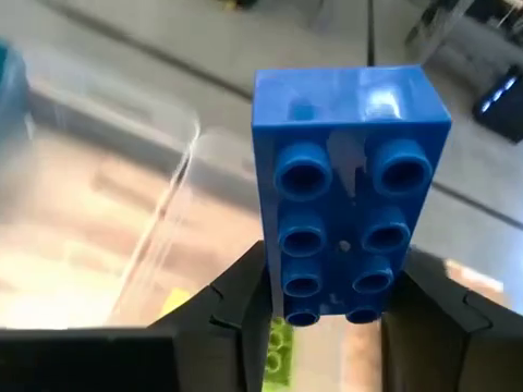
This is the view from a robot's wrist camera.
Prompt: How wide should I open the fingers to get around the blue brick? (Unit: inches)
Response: About 1.3 inches.

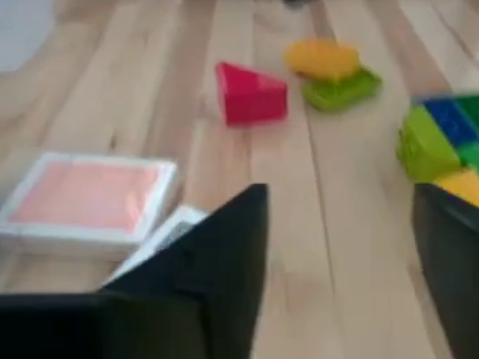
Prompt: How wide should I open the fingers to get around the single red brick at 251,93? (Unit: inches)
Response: About 2.1 inches.

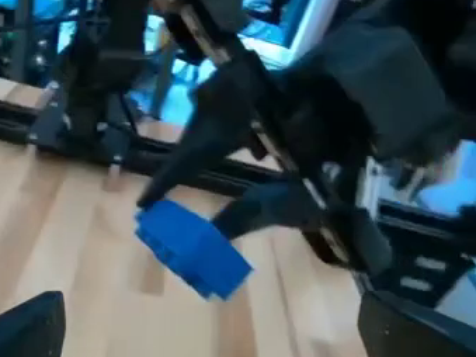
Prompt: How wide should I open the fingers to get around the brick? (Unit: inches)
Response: About 1.0 inches.

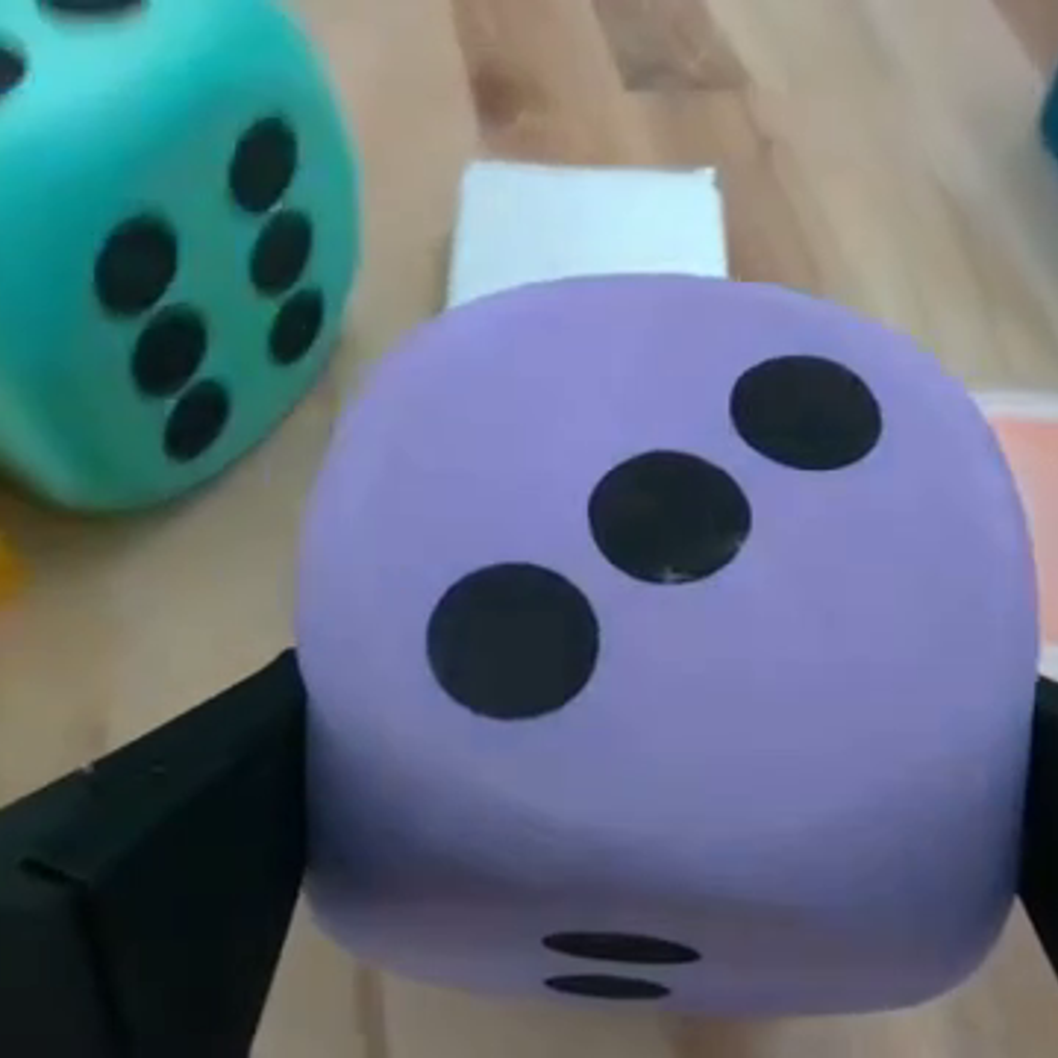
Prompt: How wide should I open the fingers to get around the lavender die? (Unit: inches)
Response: About 2.7 inches.

